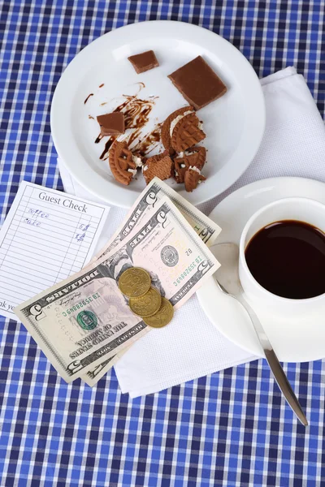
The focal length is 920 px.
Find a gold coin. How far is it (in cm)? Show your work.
Pixel: (135, 282)
Endpoints: (120, 289), (149, 275)
Size in pixels = √((149 − 120)² + (289 − 275)²) = 32 px
True size ≈ 2.6 cm
Depth = focal length × true size / size in pixels = 920 × 2.6 / 32 = 74.8 cm
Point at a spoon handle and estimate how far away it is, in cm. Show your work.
Pixel: (275, 363)
Endpoints: (240, 296), (305, 424)
Size in pixels = √((305 − 240)² + (424 − 296)²) = 144 px
True size ≈ 11.0 cm
Depth = focal length × true size / size in pixels = 920 × 11.0 / 144 = 70.3 cm
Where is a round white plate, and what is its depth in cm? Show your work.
Pixel: (123, 79)
Endpoints: (51, 108), (262, 101)
Size in pixels = √((262 − 51)² + (108 − 101)²) = 211 px
True size ≈ 17.8 cm
Depth = focal length × true size / size in pixels = 920 × 17.8 / 211 = 77.6 cm
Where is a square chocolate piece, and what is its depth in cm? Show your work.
Pixel: (198, 83)
Endpoints: (178, 69), (218, 96)
Size in pixels = √((218 − 178)² + (96 − 69)²) = 48 px
True size ≈ 4.1 cm
Depth = focal length × true size / size in pixels = 920 × 4.1 / 48 = 78.6 cm
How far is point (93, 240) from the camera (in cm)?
78.6
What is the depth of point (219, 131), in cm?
77.8
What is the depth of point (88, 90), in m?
0.790
